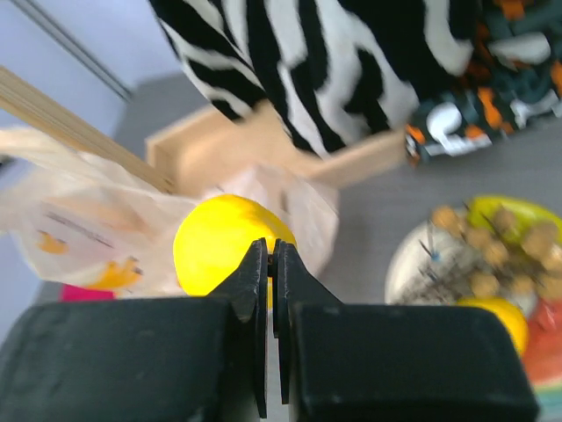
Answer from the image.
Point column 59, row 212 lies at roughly thirteen inches from the camera.
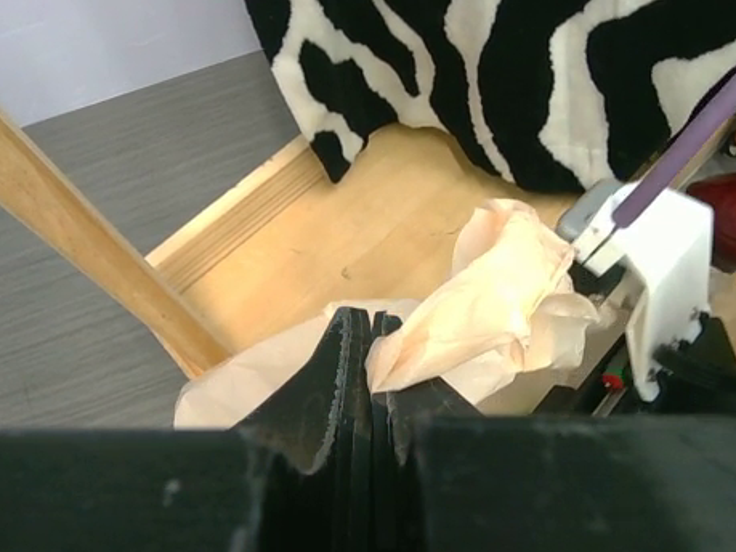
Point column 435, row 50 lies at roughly seventeen inches from the camera.
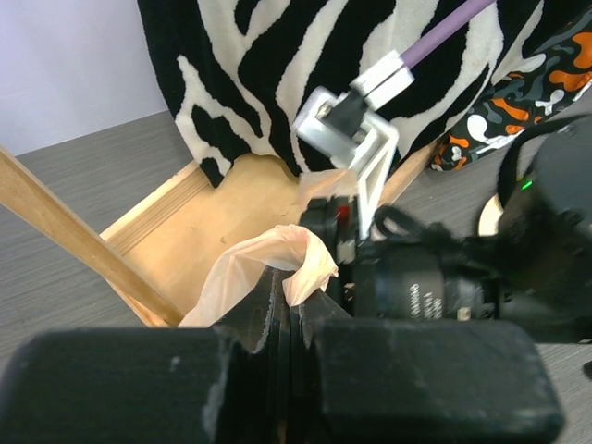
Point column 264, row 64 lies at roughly fifteen inches from the camera.
